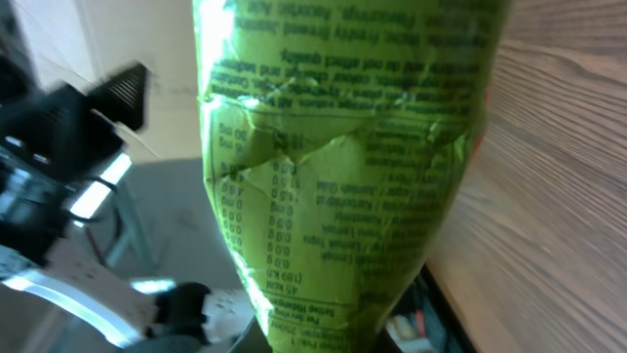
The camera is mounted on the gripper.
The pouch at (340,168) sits 5cm from the camera.
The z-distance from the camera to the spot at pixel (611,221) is 23cm.
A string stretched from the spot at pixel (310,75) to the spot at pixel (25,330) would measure 281cm.
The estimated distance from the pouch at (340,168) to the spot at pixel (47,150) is 29cm.
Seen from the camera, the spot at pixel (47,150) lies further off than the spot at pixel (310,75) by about 20cm.
